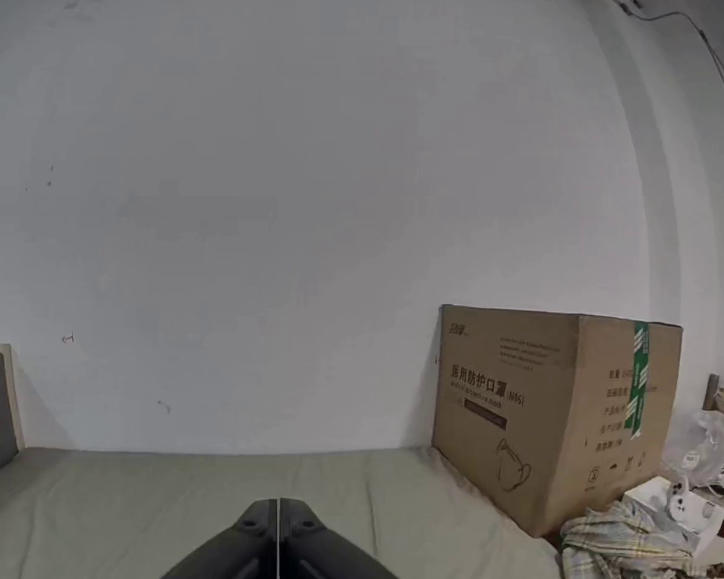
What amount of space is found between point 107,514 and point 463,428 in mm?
1004

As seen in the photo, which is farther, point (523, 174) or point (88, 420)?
point (523, 174)

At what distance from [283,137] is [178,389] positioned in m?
0.876

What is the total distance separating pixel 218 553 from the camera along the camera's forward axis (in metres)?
0.062

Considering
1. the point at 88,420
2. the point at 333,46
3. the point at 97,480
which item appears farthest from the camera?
the point at 333,46

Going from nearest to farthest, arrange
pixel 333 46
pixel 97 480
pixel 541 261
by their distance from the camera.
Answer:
pixel 97 480 → pixel 333 46 → pixel 541 261

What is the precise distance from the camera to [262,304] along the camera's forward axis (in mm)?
1045

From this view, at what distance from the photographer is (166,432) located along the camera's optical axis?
0.928 meters

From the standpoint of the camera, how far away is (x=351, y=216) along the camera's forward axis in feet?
3.723

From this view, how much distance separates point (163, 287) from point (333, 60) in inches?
39.24

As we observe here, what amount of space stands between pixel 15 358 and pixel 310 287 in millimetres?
1058

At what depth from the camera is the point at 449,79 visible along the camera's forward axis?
4.122ft

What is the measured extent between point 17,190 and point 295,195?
99.7 cm

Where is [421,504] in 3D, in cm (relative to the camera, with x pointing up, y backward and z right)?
(-51.5, -76.6, 17.3)

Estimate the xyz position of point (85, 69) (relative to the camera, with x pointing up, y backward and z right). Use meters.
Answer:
(0.900, -0.896, -0.933)

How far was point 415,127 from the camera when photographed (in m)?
1.210

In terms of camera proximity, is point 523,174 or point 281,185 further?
point 523,174

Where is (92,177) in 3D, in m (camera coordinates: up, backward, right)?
(0.415, -0.900, -0.839)

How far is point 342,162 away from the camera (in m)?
1.135

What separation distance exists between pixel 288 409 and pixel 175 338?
42.1 cm

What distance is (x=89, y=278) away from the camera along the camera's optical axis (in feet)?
2.904

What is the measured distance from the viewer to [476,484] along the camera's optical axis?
2.887 ft
